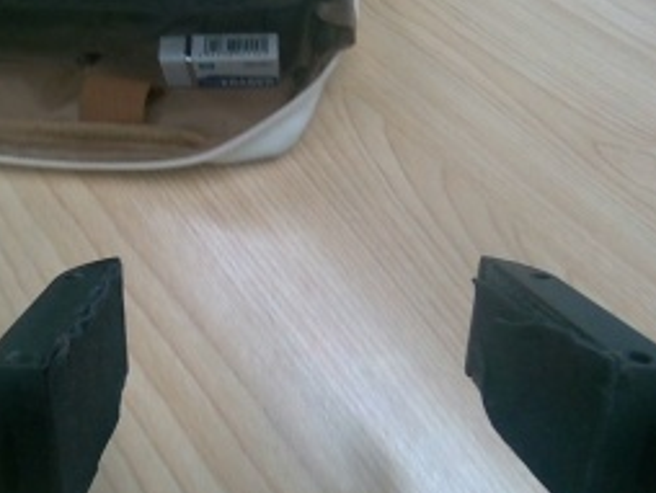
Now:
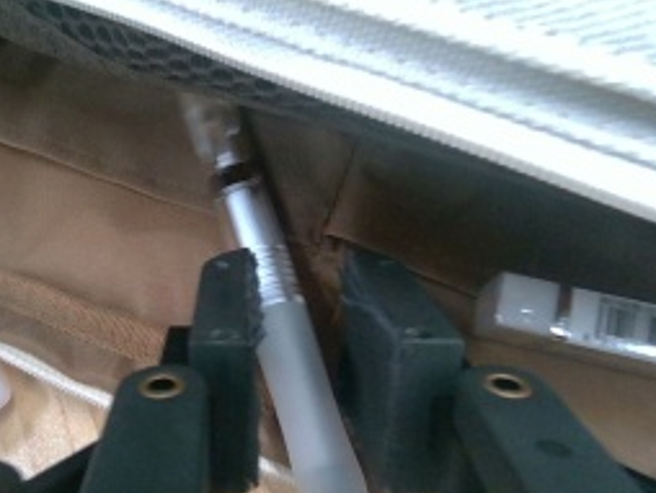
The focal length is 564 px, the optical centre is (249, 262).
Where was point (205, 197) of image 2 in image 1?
[16, 55]
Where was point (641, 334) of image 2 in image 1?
[224, 49]
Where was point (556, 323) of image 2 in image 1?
[187, 55]
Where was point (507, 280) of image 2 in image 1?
[161, 40]
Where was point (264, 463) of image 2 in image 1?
[62, 165]
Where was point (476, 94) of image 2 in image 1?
out of view
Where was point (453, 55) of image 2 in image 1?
out of view
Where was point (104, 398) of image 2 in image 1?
out of view
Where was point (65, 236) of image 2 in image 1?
out of view
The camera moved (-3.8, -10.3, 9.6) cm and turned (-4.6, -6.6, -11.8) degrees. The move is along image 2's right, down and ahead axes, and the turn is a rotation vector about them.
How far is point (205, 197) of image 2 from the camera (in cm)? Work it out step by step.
In image 1: (16, 55)
Lens distortion: small
Corrected for the turn = (16, 55) rotated by (4.6, 6.6, 11.8) degrees = (133, -27)
Disparity in y = -27 - 197 = -224 px
Pixels from centre = -27 - 262 = -289 px
Depth = (focal length * move down - pixels from centre * move ahead) / disparity = (564 * (-10.3) - (-289) * 9.6) / (-224) = (-5809.2 - (-2774.4)) / (-224) = -3034.8 / (-224) = 13.5 cm
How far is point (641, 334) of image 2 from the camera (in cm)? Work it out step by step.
In image 1: (224, 49)
Lens distortion: small
Corrected for the turn = (224, 49) rotated by (4.6, 6.6, 11.8) degrees = (340, 0)
Disparity in y = 0 - 334 = -334 px
Pixels from centre = 0 - 262 = -262 px
Depth = (focal length * move down - pixels from centre * move ahead) / disparity = (564 * (-10.3) - (-262) * 9.6) / (-334) = (-5809.2 - (-2515.2)) / (-334) = -3294 / (-334) = 9.9 cm
